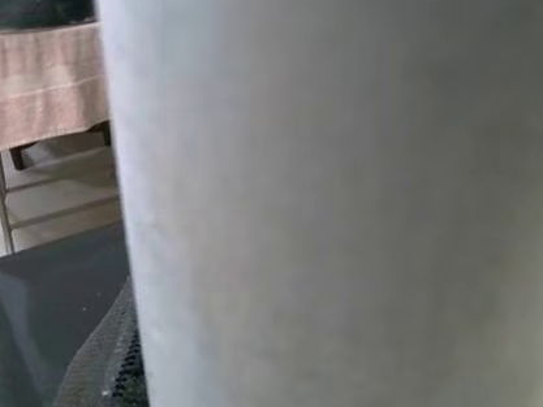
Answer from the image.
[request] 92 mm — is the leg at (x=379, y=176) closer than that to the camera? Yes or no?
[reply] yes
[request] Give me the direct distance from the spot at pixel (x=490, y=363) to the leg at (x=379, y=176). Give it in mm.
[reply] 24 mm
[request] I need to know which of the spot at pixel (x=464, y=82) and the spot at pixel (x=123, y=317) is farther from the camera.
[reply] the spot at pixel (x=123, y=317)
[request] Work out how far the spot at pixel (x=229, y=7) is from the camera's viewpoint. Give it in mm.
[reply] 38 mm
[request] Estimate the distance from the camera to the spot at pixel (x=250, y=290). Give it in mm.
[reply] 49 mm
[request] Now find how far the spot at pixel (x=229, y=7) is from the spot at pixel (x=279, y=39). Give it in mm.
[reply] 4 mm
